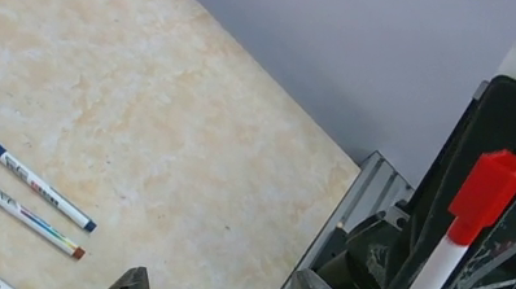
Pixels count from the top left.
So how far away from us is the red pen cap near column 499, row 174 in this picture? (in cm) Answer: about 15.6 cm
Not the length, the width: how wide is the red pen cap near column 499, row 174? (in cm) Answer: about 1.5 cm
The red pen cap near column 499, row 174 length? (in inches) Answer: about 1.4 in
